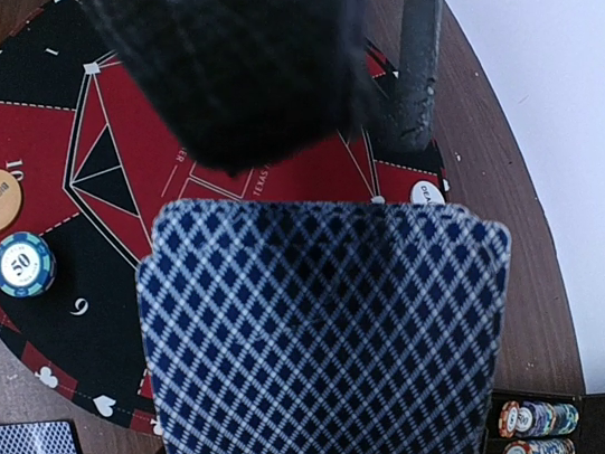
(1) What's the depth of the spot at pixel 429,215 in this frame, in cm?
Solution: 5.7
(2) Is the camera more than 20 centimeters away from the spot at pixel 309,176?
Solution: Yes
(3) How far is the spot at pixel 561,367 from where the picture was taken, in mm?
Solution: 416
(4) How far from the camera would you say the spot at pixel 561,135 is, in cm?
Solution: 47.0
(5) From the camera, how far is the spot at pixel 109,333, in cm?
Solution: 22.4
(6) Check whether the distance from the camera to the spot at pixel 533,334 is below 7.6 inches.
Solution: No
